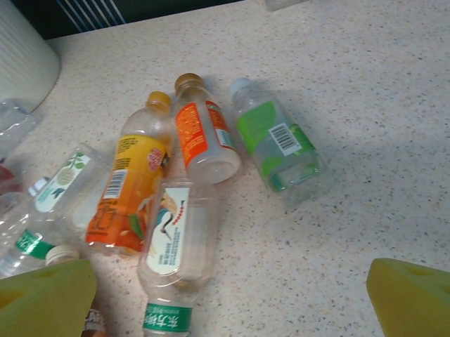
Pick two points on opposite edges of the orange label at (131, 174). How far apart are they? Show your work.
Physical size ≈ 11.8 cm
Opposite edges: (113, 244), (143, 135)
Size in pixels = √((143 − 113)² + (244 − 135)²) = 113 px
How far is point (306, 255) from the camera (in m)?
0.257
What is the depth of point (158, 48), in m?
0.473
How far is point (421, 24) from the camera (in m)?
0.344
